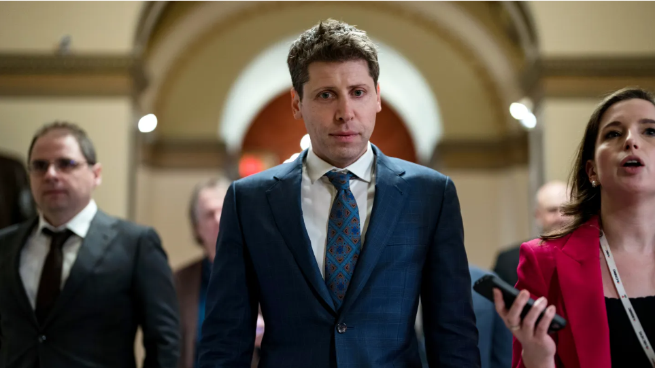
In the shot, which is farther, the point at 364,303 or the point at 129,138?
the point at 129,138

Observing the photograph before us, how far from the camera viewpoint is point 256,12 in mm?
10375

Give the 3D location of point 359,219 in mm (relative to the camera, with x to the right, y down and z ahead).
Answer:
(99, 110, 2287)

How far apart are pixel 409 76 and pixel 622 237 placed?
8.81m

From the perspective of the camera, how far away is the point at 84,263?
331cm

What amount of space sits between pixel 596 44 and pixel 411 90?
14.0 ft

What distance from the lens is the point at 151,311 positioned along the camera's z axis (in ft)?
11.0

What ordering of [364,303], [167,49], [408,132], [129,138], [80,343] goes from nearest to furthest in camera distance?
[364,303], [80,343], [129,138], [167,49], [408,132]

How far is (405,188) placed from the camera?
2320 mm

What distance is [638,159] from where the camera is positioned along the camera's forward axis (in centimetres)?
232

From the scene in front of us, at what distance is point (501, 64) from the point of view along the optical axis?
10.2m

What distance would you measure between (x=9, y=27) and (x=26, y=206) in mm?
2067

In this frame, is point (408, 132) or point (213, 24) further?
point (408, 132)

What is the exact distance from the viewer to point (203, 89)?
34.1 ft

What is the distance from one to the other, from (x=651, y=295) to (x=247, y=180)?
4.39 ft

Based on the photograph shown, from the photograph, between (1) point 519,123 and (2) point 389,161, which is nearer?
(2) point 389,161

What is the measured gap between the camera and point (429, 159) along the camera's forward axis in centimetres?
1162

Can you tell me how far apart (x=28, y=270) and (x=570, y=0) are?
6.14 metres

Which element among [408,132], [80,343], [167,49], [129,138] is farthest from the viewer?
[408,132]

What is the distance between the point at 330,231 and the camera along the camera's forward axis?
7.47 ft

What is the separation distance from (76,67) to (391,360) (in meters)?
6.15

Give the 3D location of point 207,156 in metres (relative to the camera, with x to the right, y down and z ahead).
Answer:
(-1.67, -0.38, 10.30)

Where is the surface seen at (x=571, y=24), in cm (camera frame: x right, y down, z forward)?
(250, -164, 758)
